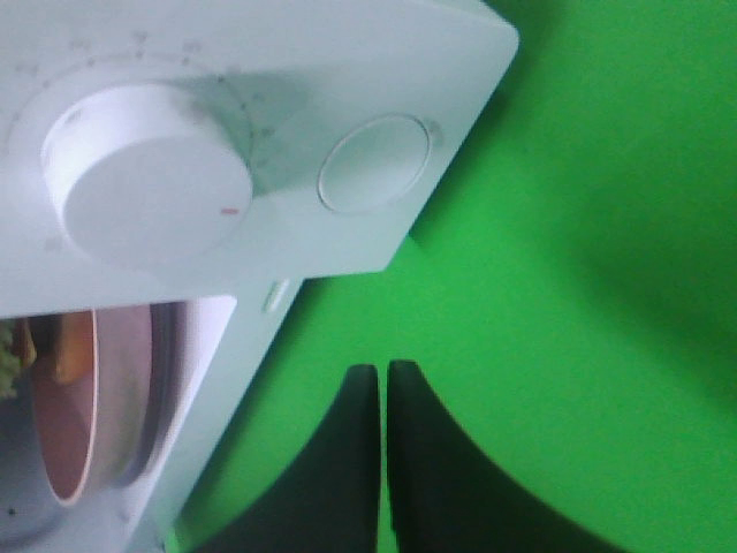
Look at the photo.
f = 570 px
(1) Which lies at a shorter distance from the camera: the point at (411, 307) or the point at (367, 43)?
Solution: the point at (367, 43)
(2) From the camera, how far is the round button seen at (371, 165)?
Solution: 149 millimeters
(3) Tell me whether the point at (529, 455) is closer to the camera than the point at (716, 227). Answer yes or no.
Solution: no
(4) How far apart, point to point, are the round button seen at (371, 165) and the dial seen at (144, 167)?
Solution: 63 millimeters
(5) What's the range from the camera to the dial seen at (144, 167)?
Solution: 101 millimeters
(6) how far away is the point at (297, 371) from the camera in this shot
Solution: 272 millimeters
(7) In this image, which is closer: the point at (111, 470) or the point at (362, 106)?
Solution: the point at (362, 106)
